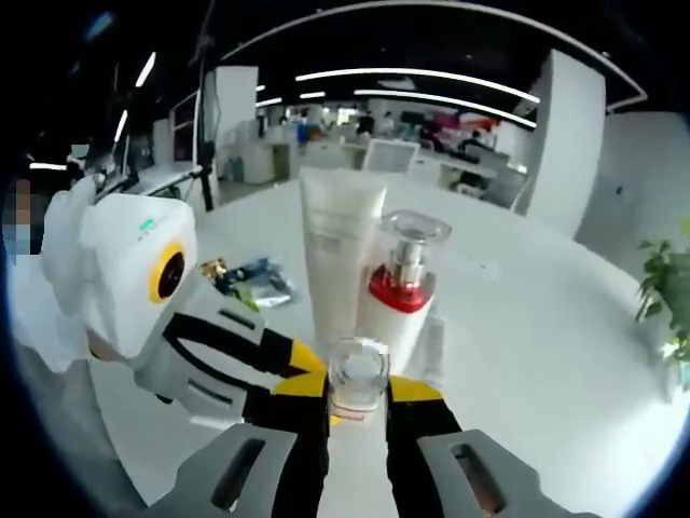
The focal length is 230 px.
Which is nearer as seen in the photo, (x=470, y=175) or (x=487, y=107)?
(x=470, y=175)

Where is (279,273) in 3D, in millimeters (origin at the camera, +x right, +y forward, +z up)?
(-123, 340, -5)

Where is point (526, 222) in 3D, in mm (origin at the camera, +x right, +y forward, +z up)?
(650, 706, 185)

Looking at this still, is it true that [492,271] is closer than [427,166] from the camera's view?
Yes

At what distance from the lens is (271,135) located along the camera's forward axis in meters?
2.686

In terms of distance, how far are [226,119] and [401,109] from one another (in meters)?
2.962

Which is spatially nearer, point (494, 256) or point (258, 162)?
point (494, 256)

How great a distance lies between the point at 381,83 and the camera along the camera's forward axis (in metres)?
2.965

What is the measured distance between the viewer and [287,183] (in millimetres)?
788

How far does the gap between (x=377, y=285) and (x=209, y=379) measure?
123mm

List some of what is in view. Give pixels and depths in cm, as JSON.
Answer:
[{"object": "soft white tube", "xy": [336, 259], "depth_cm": 15.1}, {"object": "red-collared pump bottle", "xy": [397, 297], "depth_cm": 13.4}]

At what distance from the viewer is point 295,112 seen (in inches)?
127.47

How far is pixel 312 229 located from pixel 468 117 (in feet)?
13.677

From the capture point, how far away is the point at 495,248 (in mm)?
479

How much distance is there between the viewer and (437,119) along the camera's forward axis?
306.3 cm

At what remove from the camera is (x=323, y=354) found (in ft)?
0.737

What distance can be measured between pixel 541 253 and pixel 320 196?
0.655 metres

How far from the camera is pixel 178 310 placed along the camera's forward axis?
0.116 m
